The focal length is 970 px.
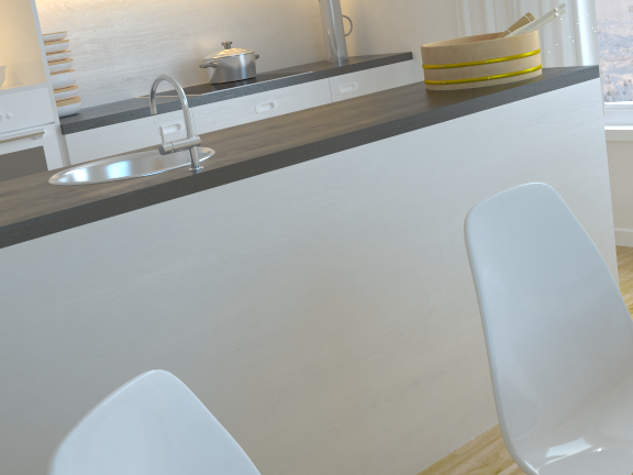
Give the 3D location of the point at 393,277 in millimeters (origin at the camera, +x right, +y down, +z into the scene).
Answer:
(202, 104, 2529)

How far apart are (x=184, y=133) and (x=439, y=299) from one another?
1.89 metres

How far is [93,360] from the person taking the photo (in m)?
1.99

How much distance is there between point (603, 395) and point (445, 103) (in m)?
1.11

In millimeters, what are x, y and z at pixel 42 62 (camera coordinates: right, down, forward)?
(-1061, -679, 3770)

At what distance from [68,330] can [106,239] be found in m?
0.19

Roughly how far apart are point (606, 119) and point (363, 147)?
2.28 metres

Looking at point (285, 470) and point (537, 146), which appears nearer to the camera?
point (285, 470)

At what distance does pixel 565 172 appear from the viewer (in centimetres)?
298

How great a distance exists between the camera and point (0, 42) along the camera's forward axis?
401 cm

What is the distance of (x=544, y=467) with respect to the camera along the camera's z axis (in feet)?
5.22

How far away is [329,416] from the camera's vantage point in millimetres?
2421

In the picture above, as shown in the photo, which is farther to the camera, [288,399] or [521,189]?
[288,399]

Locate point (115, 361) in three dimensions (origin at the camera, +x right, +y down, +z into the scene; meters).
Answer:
(-0.41, 0.25, 2.02)

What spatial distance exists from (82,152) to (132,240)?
1.98m

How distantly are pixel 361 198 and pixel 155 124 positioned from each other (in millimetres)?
1877

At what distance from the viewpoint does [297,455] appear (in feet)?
7.76

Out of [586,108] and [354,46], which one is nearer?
[586,108]

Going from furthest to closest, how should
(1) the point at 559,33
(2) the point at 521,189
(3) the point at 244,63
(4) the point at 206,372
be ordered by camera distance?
(3) the point at 244,63 > (1) the point at 559,33 > (4) the point at 206,372 > (2) the point at 521,189

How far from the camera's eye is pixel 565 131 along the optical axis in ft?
9.73

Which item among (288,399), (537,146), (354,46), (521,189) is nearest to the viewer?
(521,189)

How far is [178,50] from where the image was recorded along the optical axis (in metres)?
4.81

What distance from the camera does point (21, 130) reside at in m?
3.74
